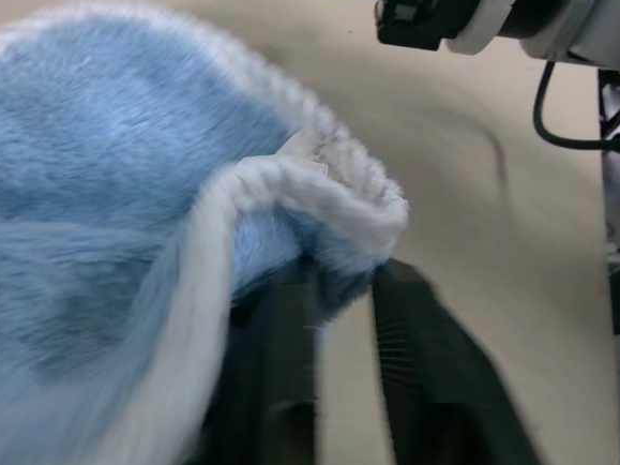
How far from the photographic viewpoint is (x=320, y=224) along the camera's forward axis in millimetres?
79

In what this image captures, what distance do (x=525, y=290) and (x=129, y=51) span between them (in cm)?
17.0

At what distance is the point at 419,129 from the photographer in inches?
9.20

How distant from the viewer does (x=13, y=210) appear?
0.267 ft

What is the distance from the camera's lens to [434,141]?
230 millimetres

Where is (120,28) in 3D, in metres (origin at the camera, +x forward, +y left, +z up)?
(0.093, 0.042, 0.046)

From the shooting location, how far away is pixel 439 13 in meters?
0.162

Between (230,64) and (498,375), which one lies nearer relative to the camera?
(498,375)

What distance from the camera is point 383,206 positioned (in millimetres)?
84

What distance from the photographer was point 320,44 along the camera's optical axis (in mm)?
256

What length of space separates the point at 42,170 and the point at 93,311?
0.033m

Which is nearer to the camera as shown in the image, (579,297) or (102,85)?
(102,85)

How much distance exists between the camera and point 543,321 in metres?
0.171

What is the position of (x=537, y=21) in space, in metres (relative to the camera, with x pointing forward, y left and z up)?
(0.168, -0.091, 0.084)

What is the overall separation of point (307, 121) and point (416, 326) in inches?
2.07

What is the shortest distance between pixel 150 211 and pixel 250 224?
27 mm

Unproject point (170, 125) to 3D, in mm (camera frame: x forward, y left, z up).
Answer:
(96, 32, 24)

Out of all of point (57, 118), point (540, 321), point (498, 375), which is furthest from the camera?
point (540, 321)

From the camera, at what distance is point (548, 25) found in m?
0.168

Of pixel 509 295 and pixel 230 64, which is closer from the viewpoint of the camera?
pixel 230 64

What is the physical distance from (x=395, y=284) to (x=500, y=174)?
18.5cm

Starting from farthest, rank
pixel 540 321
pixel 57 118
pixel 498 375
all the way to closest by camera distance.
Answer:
1. pixel 540 321
2. pixel 57 118
3. pixel 498 375

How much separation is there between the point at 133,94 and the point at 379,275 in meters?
0.068
